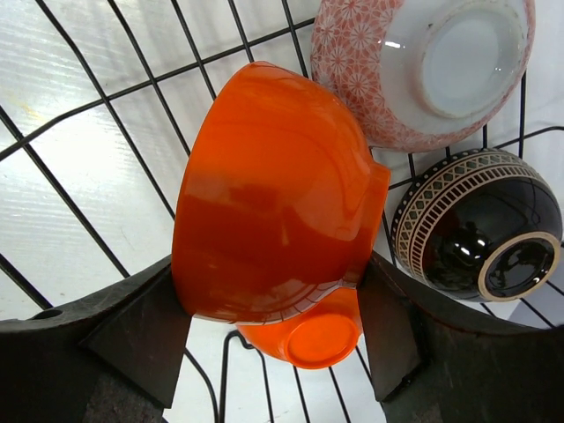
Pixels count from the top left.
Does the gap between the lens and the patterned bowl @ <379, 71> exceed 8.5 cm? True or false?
true
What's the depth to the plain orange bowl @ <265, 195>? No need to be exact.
From the viewpoint of this photo, the plain orange bowl @ <265, 195> is 10 cm away.
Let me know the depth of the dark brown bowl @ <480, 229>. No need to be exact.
The depth at the dark brown bowl @ <480, 229> is 20 cm.
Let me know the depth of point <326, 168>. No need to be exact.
The camera's distance to point <326, 168> comes out to 11 cm.
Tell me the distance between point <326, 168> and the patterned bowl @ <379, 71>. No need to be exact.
The distance from point <326, 168> to the patterned bowl @ <379, 71> is 8 cm.
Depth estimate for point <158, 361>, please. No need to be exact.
The distance from the camera to point <158, 361> is 10 cm.
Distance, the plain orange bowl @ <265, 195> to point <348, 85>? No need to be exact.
In the real scene, the plain orange bowl @ <265, 195> and point <348, 85> are separated by 9 cm, point to point.
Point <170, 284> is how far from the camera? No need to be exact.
Along the camera's viewing axis, point <170, 284> is 11 cm out.
